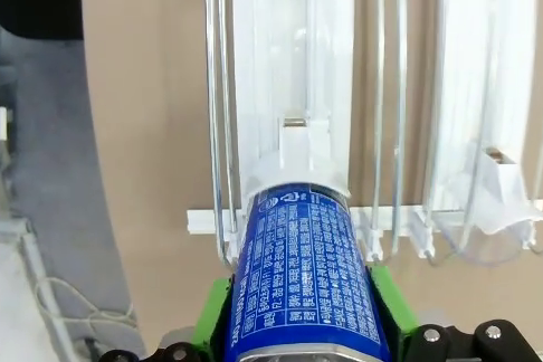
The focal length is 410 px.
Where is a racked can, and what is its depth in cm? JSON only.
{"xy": [308, 360], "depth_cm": 8.7}
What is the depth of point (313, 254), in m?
0.120
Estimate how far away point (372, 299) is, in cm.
11.5
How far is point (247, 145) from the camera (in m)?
0.231
